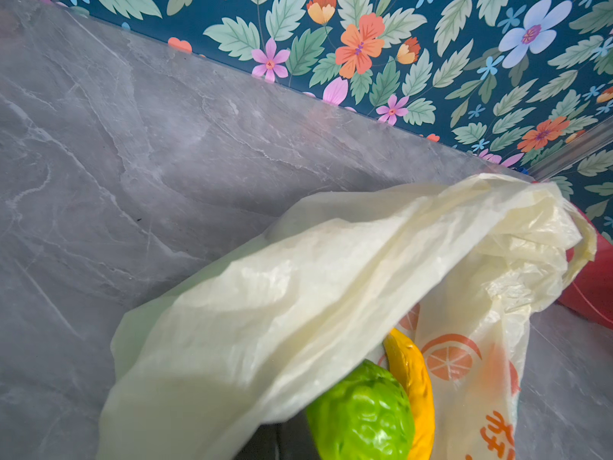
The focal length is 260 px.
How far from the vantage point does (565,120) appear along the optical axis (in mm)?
601

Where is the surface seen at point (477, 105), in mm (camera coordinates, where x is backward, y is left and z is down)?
(-532, -322, -222)

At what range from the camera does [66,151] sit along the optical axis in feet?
0.648

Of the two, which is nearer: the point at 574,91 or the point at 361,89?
the point at 361,89

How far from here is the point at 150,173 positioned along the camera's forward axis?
224mm

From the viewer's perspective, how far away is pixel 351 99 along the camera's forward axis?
18.54 inches

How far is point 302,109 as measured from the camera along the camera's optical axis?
387 mm

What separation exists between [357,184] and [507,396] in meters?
0.246

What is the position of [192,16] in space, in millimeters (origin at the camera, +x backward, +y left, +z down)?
(-333, 154, -268)

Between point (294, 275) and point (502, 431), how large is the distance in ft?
0.626

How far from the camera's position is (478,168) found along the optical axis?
1.870ft

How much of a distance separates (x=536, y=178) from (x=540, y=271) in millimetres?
648

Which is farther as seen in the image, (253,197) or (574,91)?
(574,91)

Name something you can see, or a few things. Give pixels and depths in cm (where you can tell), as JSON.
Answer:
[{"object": "yellow banana", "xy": [413, 382]}, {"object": "bag", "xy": [323, 286], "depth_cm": 8.7}, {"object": "bumpy green fruit", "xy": [359, 414]}]

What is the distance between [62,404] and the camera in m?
0.131

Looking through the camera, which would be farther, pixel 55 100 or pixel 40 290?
pixel 55 100

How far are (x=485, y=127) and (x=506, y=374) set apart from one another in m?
0.537

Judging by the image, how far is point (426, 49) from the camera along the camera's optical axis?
0.429 m
